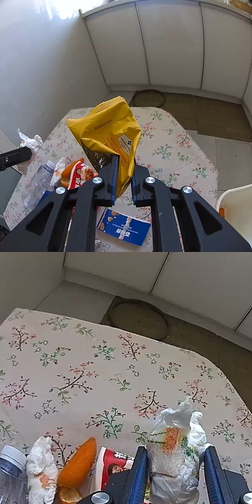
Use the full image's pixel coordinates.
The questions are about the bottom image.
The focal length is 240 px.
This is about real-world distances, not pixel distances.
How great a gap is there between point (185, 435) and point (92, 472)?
0.195m

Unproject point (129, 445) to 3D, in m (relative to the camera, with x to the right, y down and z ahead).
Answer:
(0.003, 0.091, 0.314)

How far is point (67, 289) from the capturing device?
0.973 m

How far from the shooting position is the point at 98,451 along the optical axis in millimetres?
299

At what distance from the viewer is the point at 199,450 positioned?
0.108 metres

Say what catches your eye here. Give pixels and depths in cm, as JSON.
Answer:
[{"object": "floral table", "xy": [44, 376], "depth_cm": 34.8}, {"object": "crumpled white tissue", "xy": [176, 453], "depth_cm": 10.7}]

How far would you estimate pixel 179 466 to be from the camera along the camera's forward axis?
0.338ft

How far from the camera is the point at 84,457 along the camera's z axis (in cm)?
26.4

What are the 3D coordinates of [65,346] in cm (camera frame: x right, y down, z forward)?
(-10.5, -5.4, 39.1)

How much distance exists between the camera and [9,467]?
22.8 cm

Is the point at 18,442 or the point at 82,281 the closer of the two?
the point at 18,442

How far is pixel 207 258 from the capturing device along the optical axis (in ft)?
2.478

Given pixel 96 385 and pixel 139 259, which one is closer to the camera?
pixel 96 385

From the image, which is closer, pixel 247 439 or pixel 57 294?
pixel 247 439

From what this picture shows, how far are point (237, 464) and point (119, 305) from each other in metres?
0.802

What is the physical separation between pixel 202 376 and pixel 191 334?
1.920ft

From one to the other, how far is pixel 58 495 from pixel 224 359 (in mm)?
880

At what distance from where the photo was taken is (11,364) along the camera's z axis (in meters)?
0.351
